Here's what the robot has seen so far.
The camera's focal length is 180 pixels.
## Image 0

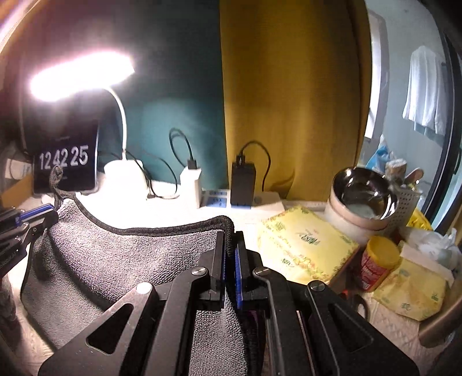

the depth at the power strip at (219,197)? 329 millimeters.
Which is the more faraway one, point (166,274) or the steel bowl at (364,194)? The steel bowl at (364,194).
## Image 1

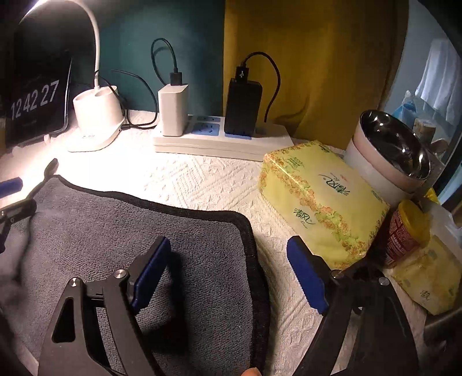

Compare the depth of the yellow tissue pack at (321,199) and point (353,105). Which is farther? Point (353,105).
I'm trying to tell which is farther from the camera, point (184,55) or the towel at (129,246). Point (184,55).
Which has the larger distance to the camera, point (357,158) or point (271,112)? Point (271,112).
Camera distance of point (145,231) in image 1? 135 millimeters.
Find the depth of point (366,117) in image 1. 163 millimeters.
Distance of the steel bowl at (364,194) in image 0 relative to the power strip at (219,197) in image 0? 257 millimeters.
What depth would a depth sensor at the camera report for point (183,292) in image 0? 60 millimeters.
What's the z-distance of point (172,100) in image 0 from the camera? 283 millimeters.
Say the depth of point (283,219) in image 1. 168 millimeters.
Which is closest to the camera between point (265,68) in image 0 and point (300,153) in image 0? Point (265,68) in image 0.
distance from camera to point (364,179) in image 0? 236 millimeters.
